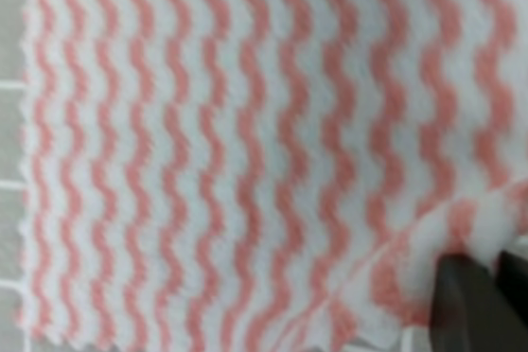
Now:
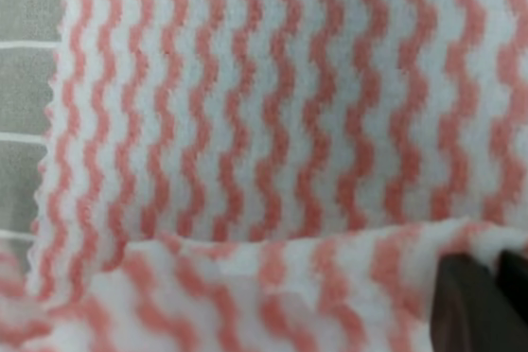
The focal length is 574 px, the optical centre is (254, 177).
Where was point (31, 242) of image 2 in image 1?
[23, 91]
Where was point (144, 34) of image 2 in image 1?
out of view
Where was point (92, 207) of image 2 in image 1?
[79, 45]
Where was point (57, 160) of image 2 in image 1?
[40, 3]
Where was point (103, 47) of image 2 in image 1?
out of view
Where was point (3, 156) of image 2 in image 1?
out of view
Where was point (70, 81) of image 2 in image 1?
out of view
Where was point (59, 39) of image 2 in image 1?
out of view
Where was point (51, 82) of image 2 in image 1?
out of view
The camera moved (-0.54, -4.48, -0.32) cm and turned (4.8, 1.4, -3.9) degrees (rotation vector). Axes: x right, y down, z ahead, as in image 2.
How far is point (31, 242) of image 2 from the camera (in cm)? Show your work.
Same point in image 1: (23, 91)
Lens distortion: small
With the camera's turn undone = (23, 91) rotated by (-4.8, -1.4, 3.9) degrees = (14, 123)
Parallax in y = 123 - 242 = -119 px
Pixels from centre = 123 - 177 = -54 px
Depth = (focal length * move down - pixels from centre * move ahead) / parallax = (574 * (-4.48) - (-54) * (-0.32)) / (-119) = (-2571.52 - 17.28) / (-119) = -2588.8 / (-119) = 21.8 cm
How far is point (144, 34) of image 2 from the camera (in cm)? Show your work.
Same point in image 1: out of view, so can't triangulate
Depth by eye ≈ 21.0 cm
